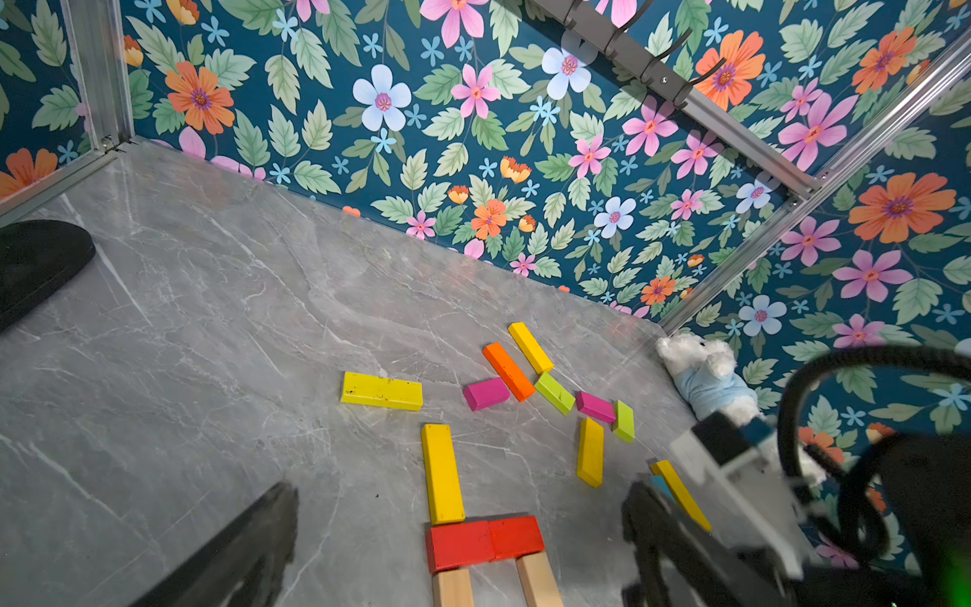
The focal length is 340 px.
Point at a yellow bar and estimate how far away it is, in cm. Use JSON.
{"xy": [521, 334], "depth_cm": 56.1}
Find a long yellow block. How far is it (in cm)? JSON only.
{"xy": [446, 509], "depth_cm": 31.8}
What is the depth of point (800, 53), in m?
0.539
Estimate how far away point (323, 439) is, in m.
0.325
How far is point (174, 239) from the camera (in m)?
0.404
